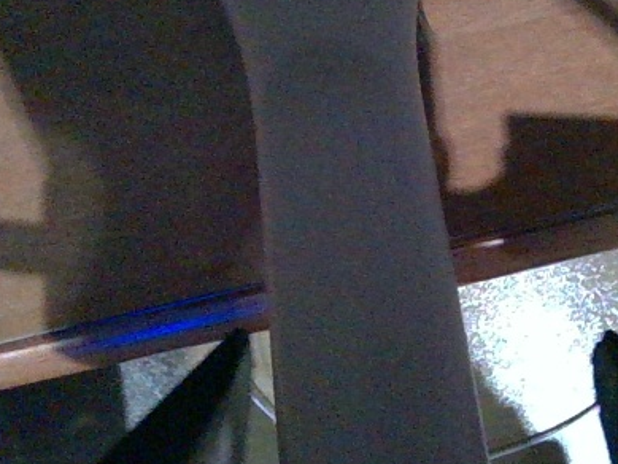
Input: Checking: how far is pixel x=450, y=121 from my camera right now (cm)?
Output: 13.9 cm.
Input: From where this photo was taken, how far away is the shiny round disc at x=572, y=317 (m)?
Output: Its depth is about 0.630 m.
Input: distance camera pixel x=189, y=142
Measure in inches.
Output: It's about 6.1 in away.
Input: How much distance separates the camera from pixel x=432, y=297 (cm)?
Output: Roughly 8.4 cm from the viewpoint.
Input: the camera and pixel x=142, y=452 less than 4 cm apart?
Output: No
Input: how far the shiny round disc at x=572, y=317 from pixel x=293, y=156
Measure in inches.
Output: About 24.2 in, straight-line.
